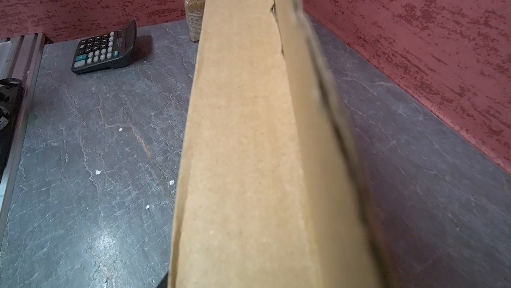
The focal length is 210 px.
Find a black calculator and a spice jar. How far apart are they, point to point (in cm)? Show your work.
Black calculator: at (104, 50), depth ≈ 46.1 cm
Spice jar: at (194, 0), depth ≈ 46.1 cm
Offset in the image plane ≈ 22.7 cm
Depth offset = 46.1 - 46.1 = 0.0 cm
Total distance = √(offset in the image plane² + depth offset²) = √(22.7² + 0.0²) = 22.7 cm
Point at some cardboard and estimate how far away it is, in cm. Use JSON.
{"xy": [274, 261], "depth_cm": 6.6}
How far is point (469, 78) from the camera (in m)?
0.360
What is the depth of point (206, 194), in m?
0.079
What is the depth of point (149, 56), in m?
0.492
